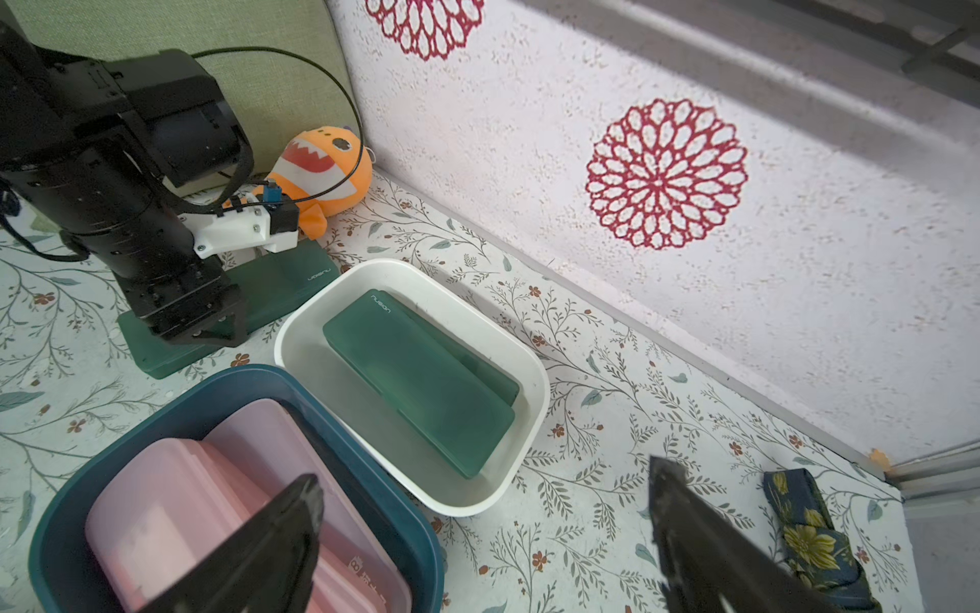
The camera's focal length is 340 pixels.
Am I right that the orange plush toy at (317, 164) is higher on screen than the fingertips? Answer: yes
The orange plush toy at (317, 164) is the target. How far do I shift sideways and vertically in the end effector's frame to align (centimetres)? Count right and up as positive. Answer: [-21.5, 3.8]
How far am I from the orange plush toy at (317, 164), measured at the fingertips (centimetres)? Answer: 44.7
